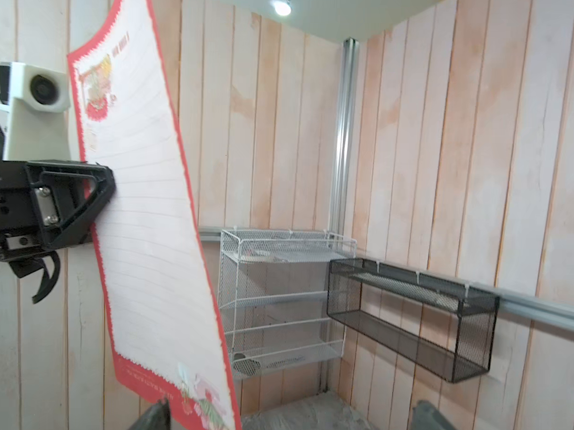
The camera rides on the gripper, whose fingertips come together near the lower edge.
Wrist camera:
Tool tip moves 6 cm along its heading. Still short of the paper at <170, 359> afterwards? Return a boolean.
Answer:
True
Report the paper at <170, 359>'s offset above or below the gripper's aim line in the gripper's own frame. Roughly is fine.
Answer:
Move the gripper 8 cm down.
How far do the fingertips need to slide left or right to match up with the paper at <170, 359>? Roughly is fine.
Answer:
Probably 9 cm to the left.
